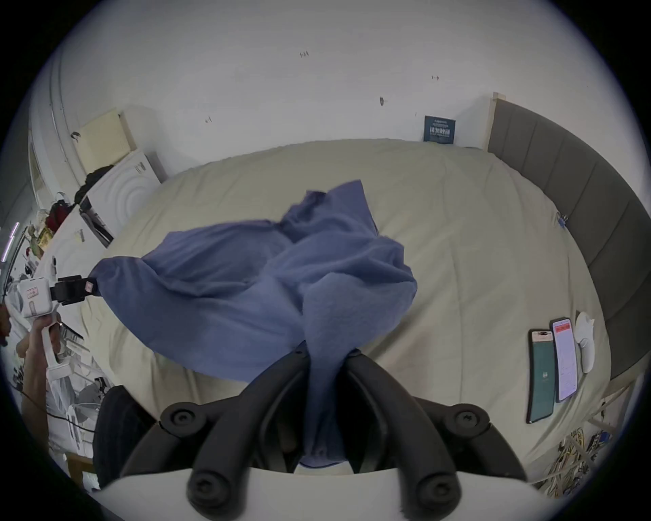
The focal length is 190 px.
Question: Along the viewing direction, how far away is the spot at pixel (229, 194)? Reply in plain English.
Answer: The depth of the spot at pixel (229, 194) is 566mm.

Question: Estimate the distance between the camera and the spot at pixel (213, 385). Reply in plain English.
Answer: The spot at pixel (213, 385) appears at a camera distance of 222mm.

Question: How far is the spot at pixel (171, 215) from where the picture was taken? Reply in plain English.
Answer: Seen from the camera, the spot at pixel (171, 215) lies at a depth of 570mm.

Question: Distance between the spot at pixel (213, 385) and the spot at pixel (229, 194) please
Reply in plain English.
Answer: The estimated distance from the spot at pixel (229, 194) to the spot at pixel (213, 385) is 557mm.

Question: From where the camera stands, is the spot at pixel (440, 233) or the spot at pixel (197, 119) closer? Reply in plain English.
Answer: Of the spot at pixel (440, 233) and the spot at pixel (197, 119), the lower depth value goes to the spot at pixel (440, 233).

Question: What's the straight distance from the spot at pixel (440, 233) over to the spot at pixel (304, 155)? Reply in plain English.
Answer: As the crow flies, the spot at pixel (440, 233) to the spot at pixel (304, 155) is 599mm.

Question: How far does the camera sit from the spot at pixel (292, 166)? Reply in plain English.
Answer: The estimated depth of the spot at pixel (292, 166) from the camera is 639mm.

